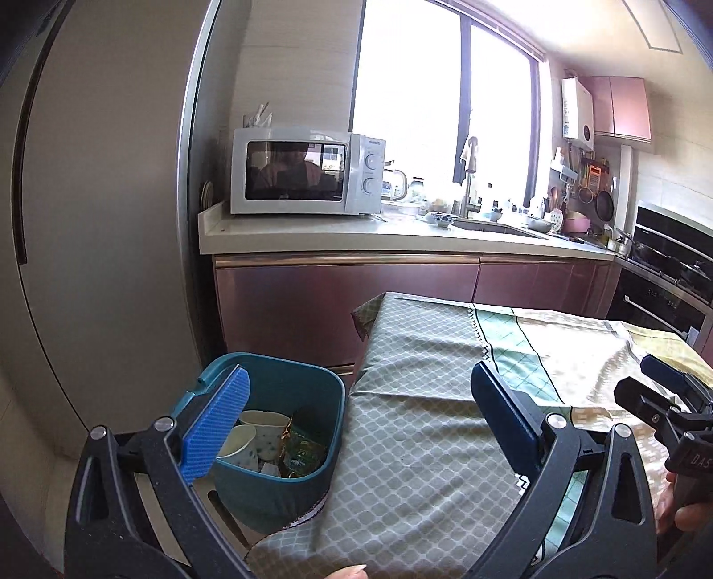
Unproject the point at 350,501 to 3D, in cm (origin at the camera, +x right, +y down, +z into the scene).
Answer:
(-0.7, 15.3, 15.2)

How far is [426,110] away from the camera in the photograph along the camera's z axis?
3.936 ft

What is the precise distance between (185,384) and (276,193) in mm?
546

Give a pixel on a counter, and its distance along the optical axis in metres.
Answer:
(401, 236), 0.646 metres

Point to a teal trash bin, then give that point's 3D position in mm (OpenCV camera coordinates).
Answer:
[272, 490], at (-88, 205, 211)

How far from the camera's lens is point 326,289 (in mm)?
633

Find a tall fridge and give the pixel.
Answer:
(103, 223)

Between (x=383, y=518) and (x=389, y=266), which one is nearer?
(x=383, y=518)

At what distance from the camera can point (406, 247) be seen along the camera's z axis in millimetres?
661

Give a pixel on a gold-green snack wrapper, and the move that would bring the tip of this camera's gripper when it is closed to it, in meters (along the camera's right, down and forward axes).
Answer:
(301,452), offset (-0.082, 0.197, 0.199)

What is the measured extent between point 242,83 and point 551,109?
6.379ft

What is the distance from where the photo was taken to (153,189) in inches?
13.80

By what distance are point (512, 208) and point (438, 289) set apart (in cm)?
107.1

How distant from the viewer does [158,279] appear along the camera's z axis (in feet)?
1.345

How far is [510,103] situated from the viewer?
1.333 meters

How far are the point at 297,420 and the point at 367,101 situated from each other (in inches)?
52.12

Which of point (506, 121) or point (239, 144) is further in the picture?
point (506, 121)

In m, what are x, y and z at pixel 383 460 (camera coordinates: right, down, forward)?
(0.019, 0.140, 0.190)

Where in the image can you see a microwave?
(308, 172)

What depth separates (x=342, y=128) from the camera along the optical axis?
3.317ft

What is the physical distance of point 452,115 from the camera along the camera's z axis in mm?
1248

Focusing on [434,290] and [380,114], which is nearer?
[434,290]
